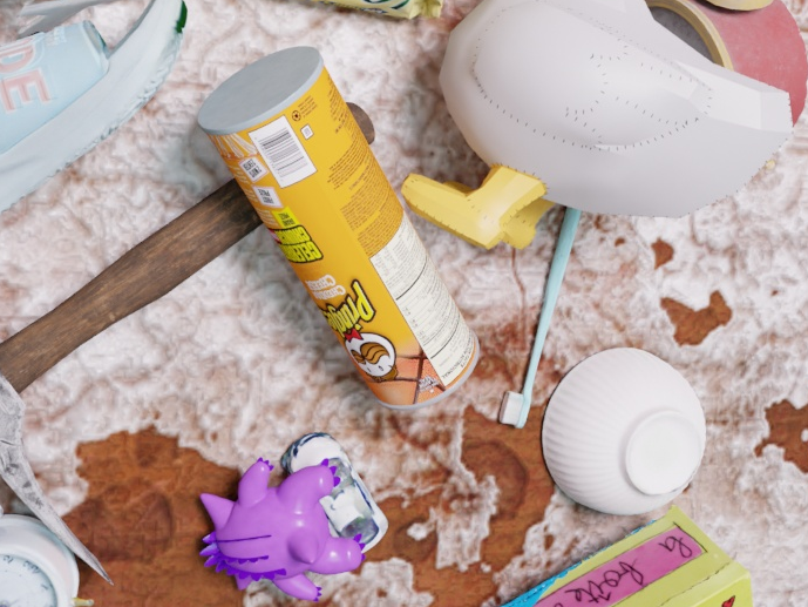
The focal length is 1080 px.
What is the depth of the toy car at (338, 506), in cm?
69.8
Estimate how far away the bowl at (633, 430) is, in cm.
74.0
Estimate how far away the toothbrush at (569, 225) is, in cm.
73.3
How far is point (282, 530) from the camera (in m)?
0.640
